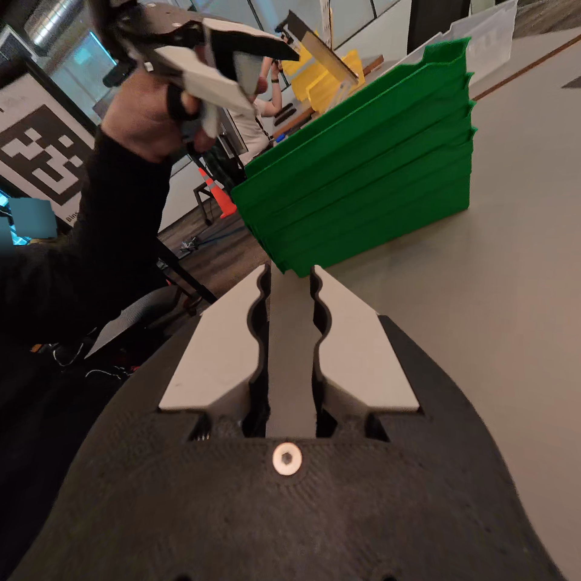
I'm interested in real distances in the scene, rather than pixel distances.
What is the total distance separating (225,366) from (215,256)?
285.9 cm

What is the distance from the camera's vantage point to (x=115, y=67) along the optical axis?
8.702 ft

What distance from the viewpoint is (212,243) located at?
314.5 cm

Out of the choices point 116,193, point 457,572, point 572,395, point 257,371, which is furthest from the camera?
point 116,193

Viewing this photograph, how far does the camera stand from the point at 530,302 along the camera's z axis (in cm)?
22.0

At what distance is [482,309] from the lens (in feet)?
0.781

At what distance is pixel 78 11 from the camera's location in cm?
298.5

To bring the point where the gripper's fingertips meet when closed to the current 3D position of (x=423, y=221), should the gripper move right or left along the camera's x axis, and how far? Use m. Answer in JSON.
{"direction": "right", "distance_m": 0.189}

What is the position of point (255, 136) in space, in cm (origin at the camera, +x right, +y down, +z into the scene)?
(-28.8, -125.6, 199.4)

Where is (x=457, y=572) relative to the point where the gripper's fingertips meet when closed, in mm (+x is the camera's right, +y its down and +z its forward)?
(25, 58, -115)

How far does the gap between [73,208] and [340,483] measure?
0.812 m

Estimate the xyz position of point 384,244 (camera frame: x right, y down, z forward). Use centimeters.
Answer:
(14.5, -7.1, 37.6)

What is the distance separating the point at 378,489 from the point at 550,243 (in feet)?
1.078

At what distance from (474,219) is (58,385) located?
0.563 m

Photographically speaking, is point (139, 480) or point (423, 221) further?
point (423, 221)

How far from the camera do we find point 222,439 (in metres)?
0.053

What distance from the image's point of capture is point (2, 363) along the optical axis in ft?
0.867

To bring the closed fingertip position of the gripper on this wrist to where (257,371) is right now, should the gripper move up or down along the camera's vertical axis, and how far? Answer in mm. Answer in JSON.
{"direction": "down", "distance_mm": 39}

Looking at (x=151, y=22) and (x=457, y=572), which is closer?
(x=457, y=572)

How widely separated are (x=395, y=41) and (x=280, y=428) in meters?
5.559

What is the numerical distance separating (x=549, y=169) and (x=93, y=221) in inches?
23.59

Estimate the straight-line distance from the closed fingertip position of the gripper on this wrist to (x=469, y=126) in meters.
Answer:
0.276

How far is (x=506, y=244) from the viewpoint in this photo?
0.270 m

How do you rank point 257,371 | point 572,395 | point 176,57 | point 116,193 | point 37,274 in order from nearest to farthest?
point 257,371, point 572,395, point 176,57, point 116,193, point 37,274

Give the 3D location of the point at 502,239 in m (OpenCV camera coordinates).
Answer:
(0.241, -0.058, 0.277)

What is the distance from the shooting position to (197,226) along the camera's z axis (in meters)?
4.120

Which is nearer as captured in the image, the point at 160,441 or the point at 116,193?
the point at 160,441
